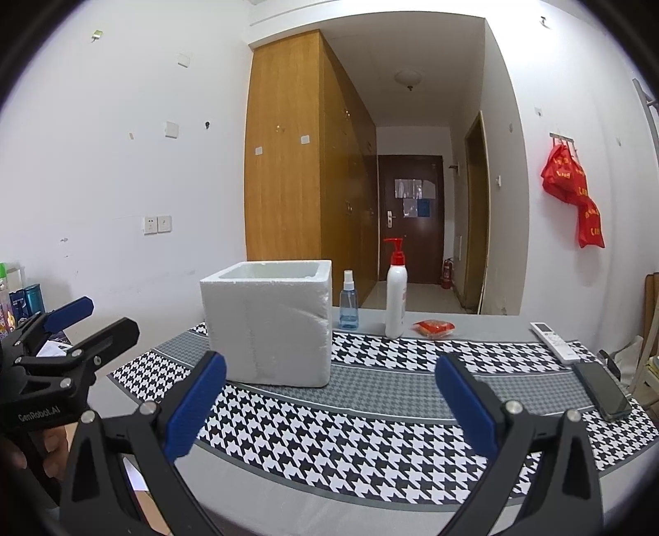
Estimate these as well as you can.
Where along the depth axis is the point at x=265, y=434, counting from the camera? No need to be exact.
25 cm
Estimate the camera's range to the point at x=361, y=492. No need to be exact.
17 cm
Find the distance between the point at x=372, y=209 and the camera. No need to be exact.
337 cm
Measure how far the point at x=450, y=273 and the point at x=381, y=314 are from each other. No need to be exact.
337 cm
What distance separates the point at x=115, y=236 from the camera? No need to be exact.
81 cm
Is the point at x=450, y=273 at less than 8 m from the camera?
Yes
